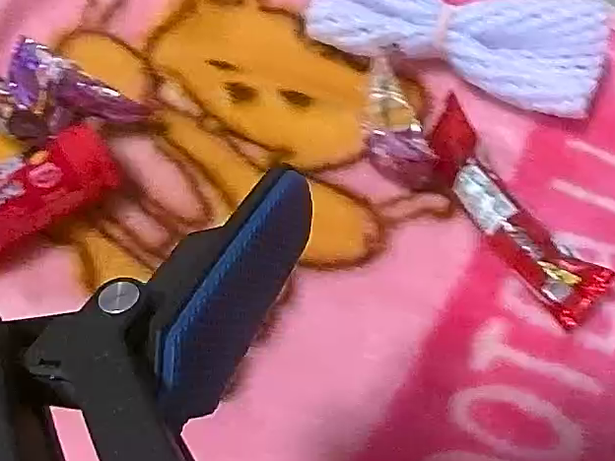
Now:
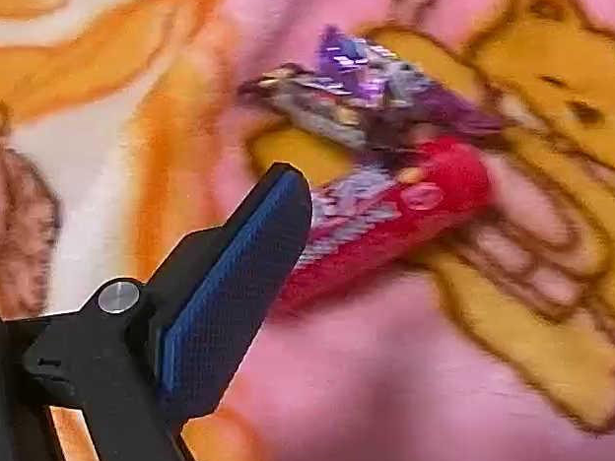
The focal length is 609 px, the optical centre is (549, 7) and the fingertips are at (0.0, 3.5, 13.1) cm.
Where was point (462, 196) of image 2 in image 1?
[81, 174]
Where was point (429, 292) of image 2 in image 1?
[70, 264]
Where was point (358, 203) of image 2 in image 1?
out of view
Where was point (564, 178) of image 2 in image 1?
[207, 156]
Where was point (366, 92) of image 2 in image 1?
[32, 90]
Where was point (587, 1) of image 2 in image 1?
out of view
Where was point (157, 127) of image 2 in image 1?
out of view
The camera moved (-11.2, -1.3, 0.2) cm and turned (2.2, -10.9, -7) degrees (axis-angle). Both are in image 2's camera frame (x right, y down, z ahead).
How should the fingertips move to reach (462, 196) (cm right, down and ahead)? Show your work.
Same point in image 1: (81, 174)
Lens distortion: too large to triangulate
Estimated depth ≈ 18.9 cm
Right of the camera ≈ -2.8 cm
Down from the camera ≈ 6.1 cm
From the fingertips = (right, down, depth) - fingertips = (-2.8, 6.1, 18.9) - (0.0, 3.5, 13.1) = (-2.8, 2.6, 5.8) cm
Is that point where the fingertips would close? no
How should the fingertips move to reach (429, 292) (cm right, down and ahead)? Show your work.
Same point in image 1: (70, 264)
Lens distortion: too large to triangulate
Estimated depth ≈ 17.8 cm
Right of the camera ≈ -3.9 cm
Down from the camera ≈ 9.2 cm
From the fingertips = (right, down, depth) - fingertips = (-3.9, 9.2, 17.8) - (0.0, 3.5, 13.1) = (-3.9, 5.7, 4.7) cm
Is that point where the fingertips would close? no
